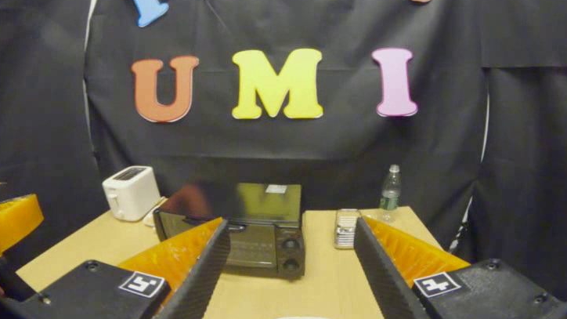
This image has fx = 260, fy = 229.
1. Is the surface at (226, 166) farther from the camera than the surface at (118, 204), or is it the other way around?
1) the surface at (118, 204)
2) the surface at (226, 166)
2)
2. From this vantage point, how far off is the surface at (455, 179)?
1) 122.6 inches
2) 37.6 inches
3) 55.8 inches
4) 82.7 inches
2)
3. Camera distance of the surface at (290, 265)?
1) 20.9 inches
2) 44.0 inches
1)
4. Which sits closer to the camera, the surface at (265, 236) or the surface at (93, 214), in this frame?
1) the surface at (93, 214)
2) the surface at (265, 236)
2)
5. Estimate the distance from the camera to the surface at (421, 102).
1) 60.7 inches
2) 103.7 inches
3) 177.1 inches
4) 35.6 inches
4)
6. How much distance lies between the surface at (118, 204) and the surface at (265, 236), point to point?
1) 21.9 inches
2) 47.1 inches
1)
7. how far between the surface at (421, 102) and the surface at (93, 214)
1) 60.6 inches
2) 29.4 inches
1)
